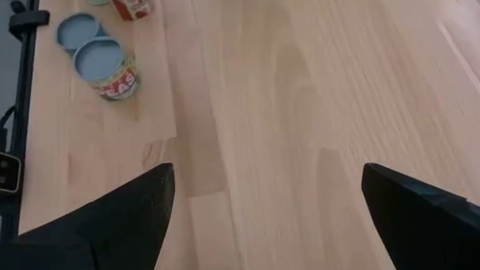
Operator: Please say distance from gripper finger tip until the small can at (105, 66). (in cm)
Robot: 32.8
